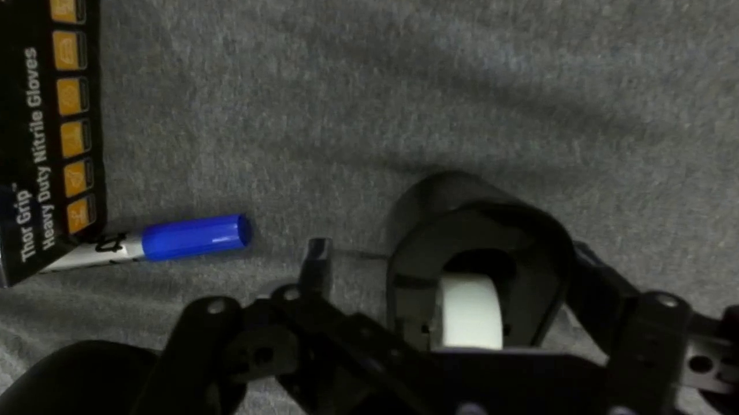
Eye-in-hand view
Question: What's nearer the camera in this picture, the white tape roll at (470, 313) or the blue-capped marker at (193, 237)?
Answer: The white tape roll.

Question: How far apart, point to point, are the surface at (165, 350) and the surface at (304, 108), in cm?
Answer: 12.5cm.

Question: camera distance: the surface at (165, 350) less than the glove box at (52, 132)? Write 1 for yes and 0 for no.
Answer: 1

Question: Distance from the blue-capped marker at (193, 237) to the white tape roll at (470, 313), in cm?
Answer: 13.2cm.

